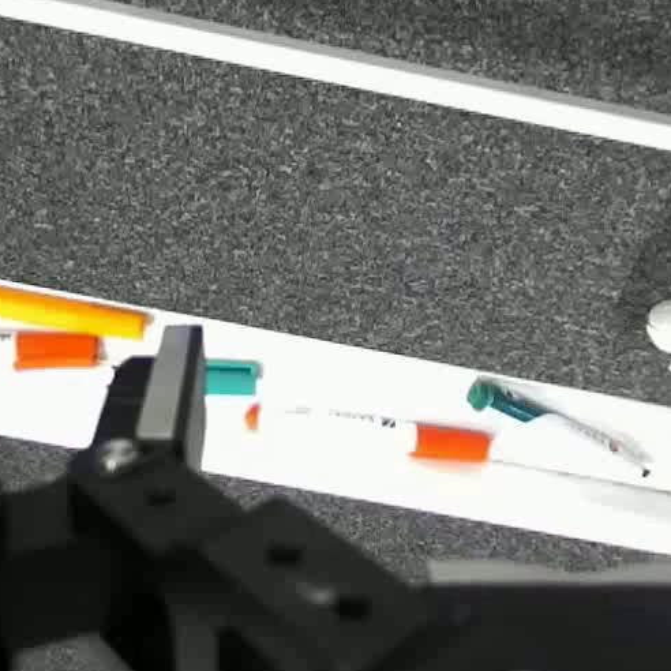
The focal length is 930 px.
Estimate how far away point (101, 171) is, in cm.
134.8
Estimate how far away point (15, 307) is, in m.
0.493
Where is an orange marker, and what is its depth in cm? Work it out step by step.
Position in the image: (355, 426)
Edge pixels: (246, 414), (489, 449)
Span in pixels = √((489 − 246)² + (449 − 414)²) = 246 px
Physical span ≈ 13.9 cm
Distance = focal length × physical span / span in pixels = 930 × 13.9 / 246 = 52.5 cm
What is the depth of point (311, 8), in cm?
120.9
